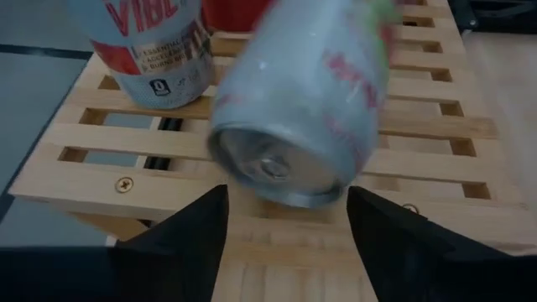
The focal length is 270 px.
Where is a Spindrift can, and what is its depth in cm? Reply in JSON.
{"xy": [294, 135], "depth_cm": 8.0}
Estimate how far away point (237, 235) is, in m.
0.28
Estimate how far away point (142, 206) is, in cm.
13.0
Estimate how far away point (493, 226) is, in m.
0.12
